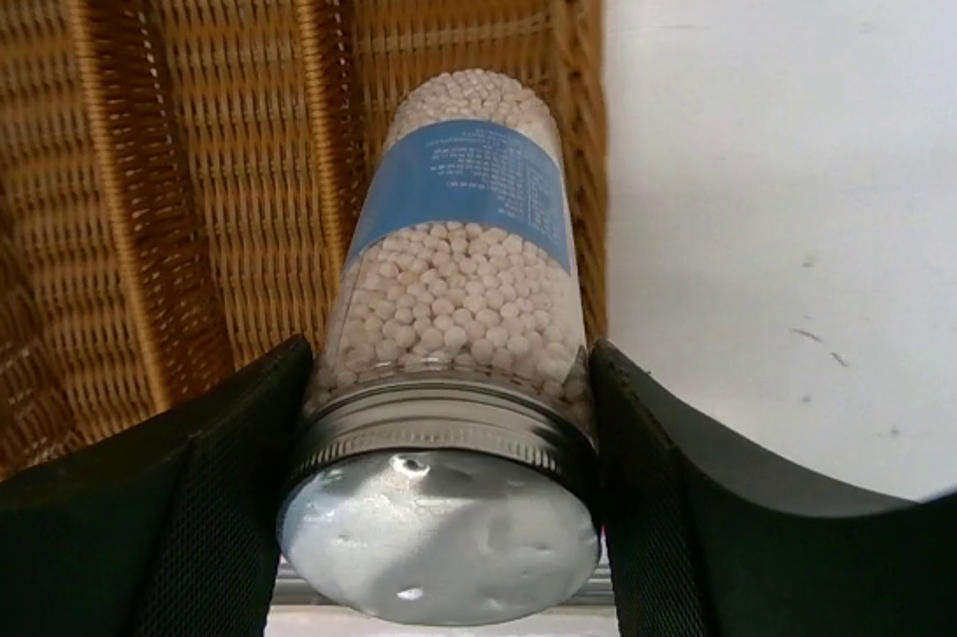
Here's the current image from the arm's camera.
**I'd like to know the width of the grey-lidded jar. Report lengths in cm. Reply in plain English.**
About 4.8 cm.

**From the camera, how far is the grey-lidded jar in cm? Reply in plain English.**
Its depth is about 10.1 cm.

